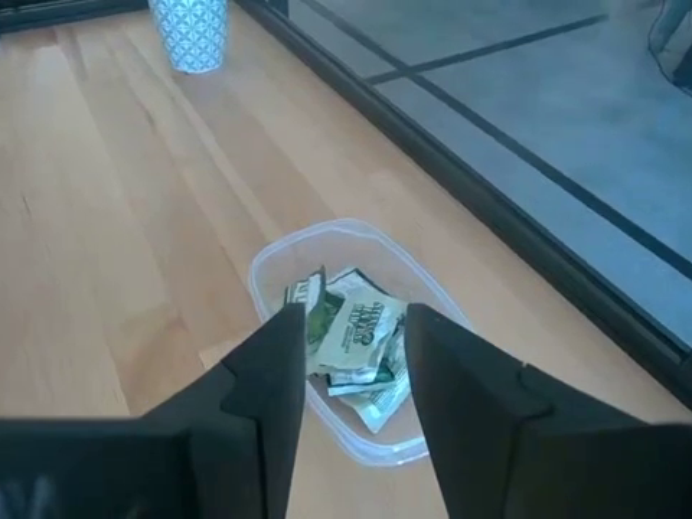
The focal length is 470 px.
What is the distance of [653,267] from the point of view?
4.877 ft

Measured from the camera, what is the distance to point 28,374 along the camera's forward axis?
25.5 centimetres

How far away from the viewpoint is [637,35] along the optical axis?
8.641ft

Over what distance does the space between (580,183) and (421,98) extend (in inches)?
30.01

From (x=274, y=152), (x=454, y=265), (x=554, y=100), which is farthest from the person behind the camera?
(x=554, y=100)

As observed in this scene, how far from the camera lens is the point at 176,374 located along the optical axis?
26.4 cm

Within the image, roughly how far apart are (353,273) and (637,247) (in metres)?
1.53

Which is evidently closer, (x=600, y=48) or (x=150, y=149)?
(x=150, y=149)

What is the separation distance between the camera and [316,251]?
0.31 m

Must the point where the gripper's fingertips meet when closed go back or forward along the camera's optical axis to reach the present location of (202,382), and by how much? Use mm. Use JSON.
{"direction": "back", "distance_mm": 42}

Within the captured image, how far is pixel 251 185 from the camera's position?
1.269ft

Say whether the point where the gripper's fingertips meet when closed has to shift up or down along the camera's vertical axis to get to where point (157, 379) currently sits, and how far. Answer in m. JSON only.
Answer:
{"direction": "down", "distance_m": 0.050}

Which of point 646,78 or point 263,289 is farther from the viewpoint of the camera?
point 646,78

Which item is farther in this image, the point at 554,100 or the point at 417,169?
the point at 554,100

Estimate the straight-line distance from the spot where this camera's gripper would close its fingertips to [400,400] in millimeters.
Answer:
172

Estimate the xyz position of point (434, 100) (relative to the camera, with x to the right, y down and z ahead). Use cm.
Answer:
(38.5, -69.9, 210.0)

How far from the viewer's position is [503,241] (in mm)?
359

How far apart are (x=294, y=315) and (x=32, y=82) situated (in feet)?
1.75

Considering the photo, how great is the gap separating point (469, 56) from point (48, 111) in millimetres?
2293

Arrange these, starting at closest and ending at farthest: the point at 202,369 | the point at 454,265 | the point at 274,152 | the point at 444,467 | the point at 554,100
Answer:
the point at 444,467 → the point at 202,369 → the point at 454,265 → the point at 274,152 → the point at 554,100

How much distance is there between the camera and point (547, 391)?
0.07 m

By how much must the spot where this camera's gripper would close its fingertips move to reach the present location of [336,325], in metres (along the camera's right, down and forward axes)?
(-0.008, 0.019, 0.159)

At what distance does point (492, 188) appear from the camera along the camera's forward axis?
37.5cm

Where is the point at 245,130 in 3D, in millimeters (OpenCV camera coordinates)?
(-95, -122, 440)

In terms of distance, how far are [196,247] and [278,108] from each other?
0.20 metres

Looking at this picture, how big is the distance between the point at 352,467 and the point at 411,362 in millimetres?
146

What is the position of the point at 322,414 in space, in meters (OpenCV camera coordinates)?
(-0.012, 0.074, 0.226)
